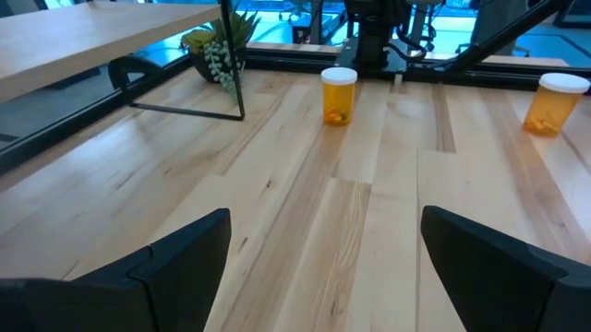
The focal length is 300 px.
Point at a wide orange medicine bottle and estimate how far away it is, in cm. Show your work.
Location: (339, 77)
Opposite edges: (339, 67), (339, 124)
Size in pixels = 124 - 67 = 57 px
True size ≈ 7.3 cm
Depth = focal length × true size / size in pixels = 300 × 7.3 / 57 = 38.4 cm
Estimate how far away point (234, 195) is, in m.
0.30
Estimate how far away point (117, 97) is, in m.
0.47
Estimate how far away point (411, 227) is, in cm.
26.0
